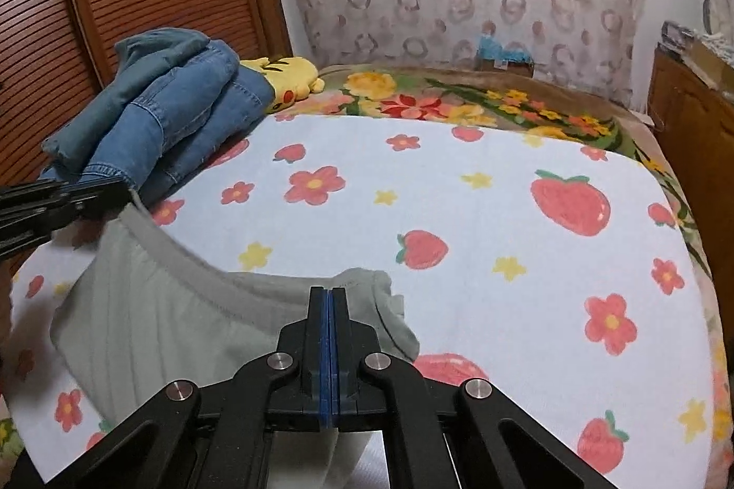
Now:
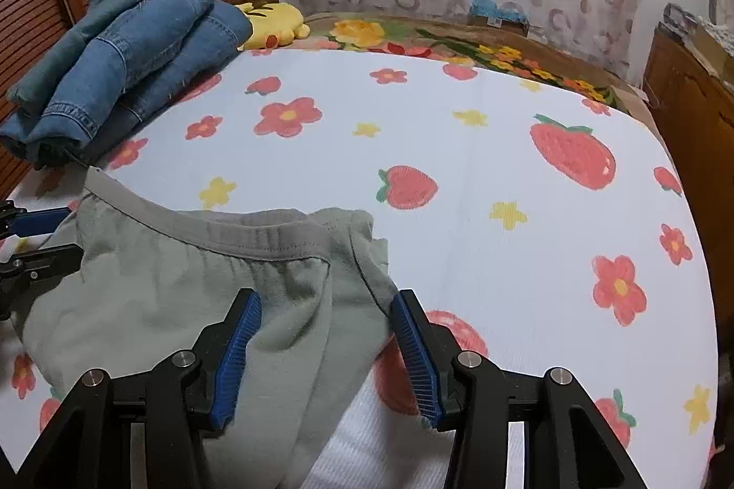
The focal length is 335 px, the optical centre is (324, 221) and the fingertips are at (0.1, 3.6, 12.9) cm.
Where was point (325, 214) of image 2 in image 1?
[350, 273]
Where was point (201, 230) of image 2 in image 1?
[243, 287]
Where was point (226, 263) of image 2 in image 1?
[266, 319]
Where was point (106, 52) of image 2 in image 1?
[144, 118]
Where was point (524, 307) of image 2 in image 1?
[523, 347]
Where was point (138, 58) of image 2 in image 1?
[173, 125]
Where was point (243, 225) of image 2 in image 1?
[280, 286]
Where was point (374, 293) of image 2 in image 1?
[392, 336]
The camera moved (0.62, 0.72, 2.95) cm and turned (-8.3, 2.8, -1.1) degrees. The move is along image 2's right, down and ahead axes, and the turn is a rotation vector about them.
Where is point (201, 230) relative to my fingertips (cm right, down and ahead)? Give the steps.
Match in image 1: (243, 287)
Lens distortion: too large to triangulate
Depth by eye ≈ 15.9 cm
Right of the camera ≈ -6.2 cm
Down from the camera ≈ 0.4 cm
From the fingertips = (right, down, depth) − fingertips = (-6.2, 0.4, 15.9) − (0.1, 3.6, 12.9) = (-6.3, -3.2, 3.0) cm
If I closed now, would that point be between the fingertips? no
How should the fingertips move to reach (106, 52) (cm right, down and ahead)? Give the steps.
Match in image 1: (144, 118)
Lens distortion: too large to triangulate
Depth by eye ≈ 20.2 cm
Right of the camera ≈ -17.6 cm
Down from the camera ≈ -13.6 cm
From the fingertips = (right, down, depth) − fingertips = (-17.6, -13.6, 20.2) − (0.1, 3.6, 12.9) = (-17.7, -17.2, 7.3) cm
If I closed now, would that point be between the fingertips? no
